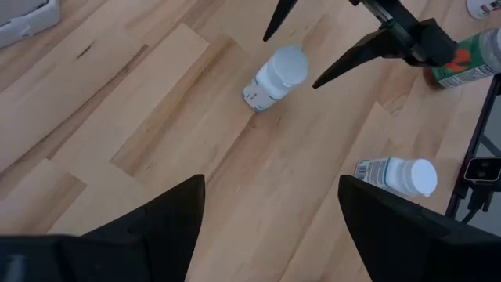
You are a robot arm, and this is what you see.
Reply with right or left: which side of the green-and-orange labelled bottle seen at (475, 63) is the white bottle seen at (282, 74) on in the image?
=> left
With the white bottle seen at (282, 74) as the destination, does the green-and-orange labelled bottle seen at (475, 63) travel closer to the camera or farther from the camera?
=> closer
